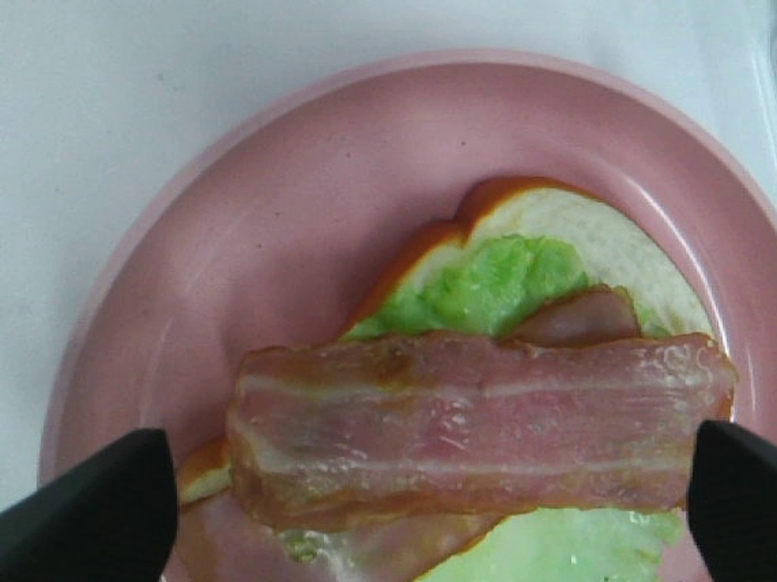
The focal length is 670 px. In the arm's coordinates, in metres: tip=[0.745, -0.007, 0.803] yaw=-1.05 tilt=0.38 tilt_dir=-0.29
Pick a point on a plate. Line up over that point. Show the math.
Plate: at (261, 245)
Where the gripper would land: (382, 413)
Offset right in the picture ≈ -0.025 m
Offset up in the picture ≈ 0.039 m
Picture right, in the arm's axes = (cos(yaw), sin(yaw)) = (cos(-1.05), sin(-1.05)) = (0.498, -0.867)
Picture up, in the arm's axes = (-sin(yaw), cos(yaw)) = (0.867, 0.498)
Move = offset right × picture right + offset up × picture up = -0.025 × (0.498, -0.867) + 0.039 × (0.867, 0.498) = (0.021, 0.041) m
Target = tip + move = (0.745, -0.007) + (0.021, 0.041) = (0.766, 0.034) m
Distance to move = √(0.021² + 0.041²) = 0.046 m
Already lined up (within 0.02 m)? 0.046 ≥ 0.02, so no
